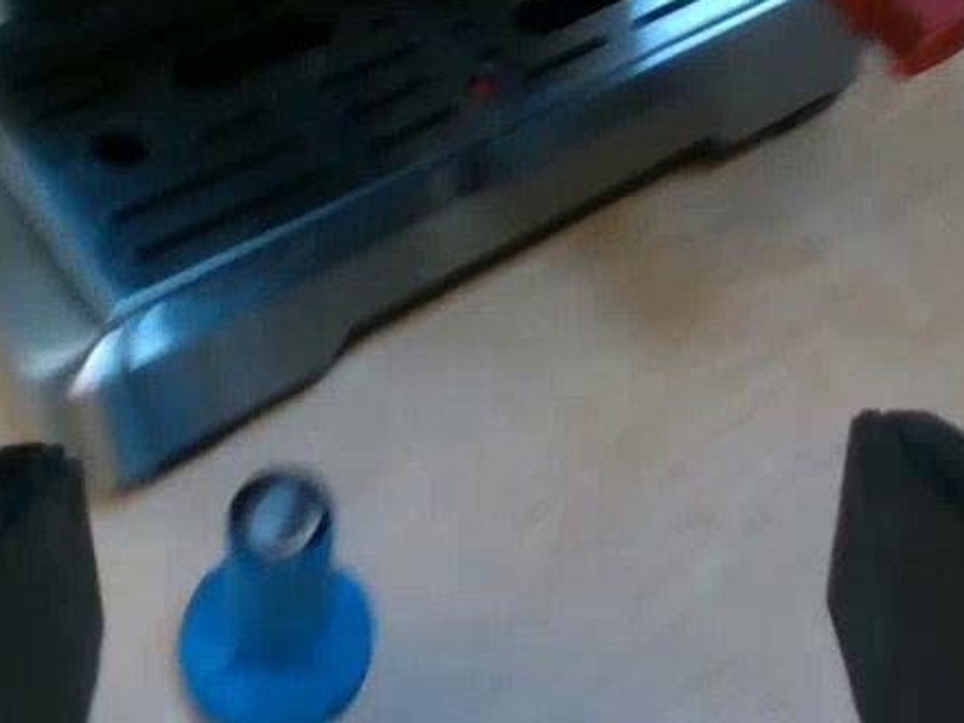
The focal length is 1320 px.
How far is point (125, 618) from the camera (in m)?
0.359
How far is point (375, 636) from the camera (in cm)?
36.2
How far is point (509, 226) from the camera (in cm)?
42.1
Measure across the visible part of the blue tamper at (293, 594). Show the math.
Real span ≈ 4.5 cm
Edge pixels: (193, 594), (366, 594)
Span in the image = 366 - 193 = 173 px
